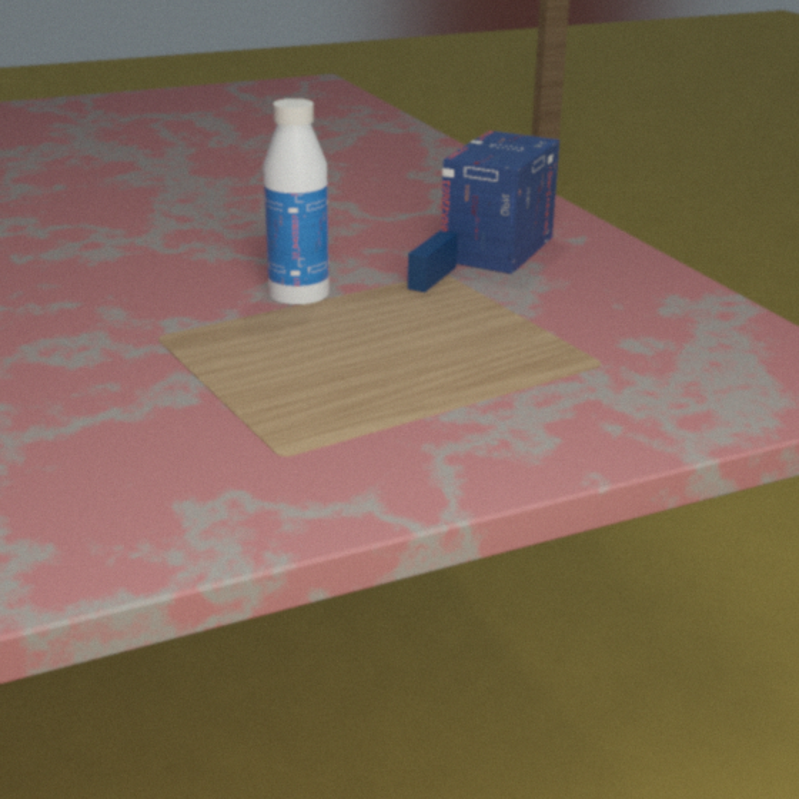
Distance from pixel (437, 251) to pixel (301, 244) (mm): 118 mm
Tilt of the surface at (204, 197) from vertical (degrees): 90 deg
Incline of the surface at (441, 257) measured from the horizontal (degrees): 90 deg
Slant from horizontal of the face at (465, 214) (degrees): 90 deg
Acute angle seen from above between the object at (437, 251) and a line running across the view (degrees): 64 deg
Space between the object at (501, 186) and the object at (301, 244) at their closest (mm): 116 mm
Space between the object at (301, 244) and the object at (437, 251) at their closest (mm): 65 mm
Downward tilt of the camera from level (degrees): 27 deg
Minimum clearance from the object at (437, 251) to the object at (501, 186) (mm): 10 mm
